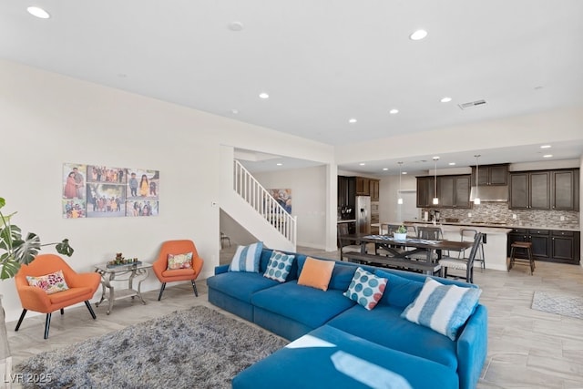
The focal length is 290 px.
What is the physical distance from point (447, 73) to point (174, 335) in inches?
179

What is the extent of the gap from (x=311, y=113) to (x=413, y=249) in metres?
3.83

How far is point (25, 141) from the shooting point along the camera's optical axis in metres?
3.72

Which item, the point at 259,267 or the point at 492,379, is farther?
the point at 259,267

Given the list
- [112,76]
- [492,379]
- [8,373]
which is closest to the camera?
[8,373]

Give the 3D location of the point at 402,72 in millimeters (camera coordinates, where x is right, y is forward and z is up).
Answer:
(1417, 3746, 1563)

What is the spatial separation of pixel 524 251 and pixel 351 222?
4654mm

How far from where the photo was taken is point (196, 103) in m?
5.03

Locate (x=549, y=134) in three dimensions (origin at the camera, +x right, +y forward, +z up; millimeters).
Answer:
(4666, 5285, 1086)

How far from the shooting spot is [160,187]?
499 centimetres

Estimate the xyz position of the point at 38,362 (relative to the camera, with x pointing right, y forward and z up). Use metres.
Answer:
(-2.29, 2.65, -1.52)

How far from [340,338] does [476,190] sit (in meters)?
7.95

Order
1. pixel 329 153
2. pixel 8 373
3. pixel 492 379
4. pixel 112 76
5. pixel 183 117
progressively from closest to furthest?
pixel 8 373 < pixel 492 379 < pixel 112 76 < pixel 183 117 < pixel 329 153

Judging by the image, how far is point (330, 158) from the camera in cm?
848

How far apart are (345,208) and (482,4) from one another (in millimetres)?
7685

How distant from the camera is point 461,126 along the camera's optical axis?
20.5ft

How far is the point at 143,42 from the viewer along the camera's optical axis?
3104mm

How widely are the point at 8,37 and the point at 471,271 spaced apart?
22.9ft

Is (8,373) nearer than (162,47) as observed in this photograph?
Yes

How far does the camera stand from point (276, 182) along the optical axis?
10477 mm

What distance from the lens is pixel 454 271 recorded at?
628 cm

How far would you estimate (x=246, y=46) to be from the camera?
10.3 ft

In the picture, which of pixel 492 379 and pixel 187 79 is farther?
pixel 187 79
